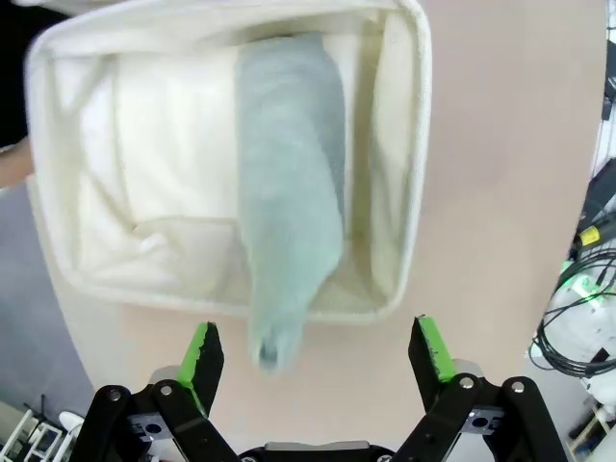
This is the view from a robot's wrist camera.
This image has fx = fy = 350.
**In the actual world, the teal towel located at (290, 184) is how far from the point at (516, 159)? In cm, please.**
The segment joining the teal towel located at (290, 184) and the point at (516, 159) has a length of 26.5 cm.

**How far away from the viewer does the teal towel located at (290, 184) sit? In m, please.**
From the viewpoint of this photo, the teal towel located at (290, 184) is 0.210 m away.

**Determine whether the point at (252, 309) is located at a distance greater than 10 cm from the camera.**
yes

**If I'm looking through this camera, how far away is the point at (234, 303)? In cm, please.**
The depth of the point at (234, 303) is 24.9 cm.

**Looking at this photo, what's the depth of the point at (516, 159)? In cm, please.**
In camera coordinates, the point at (516, 159) has a depth of 32.2 cm.

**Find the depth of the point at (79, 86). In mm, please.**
From the viewpoint of this photo, the point at (79, 86) is 239 mm away.

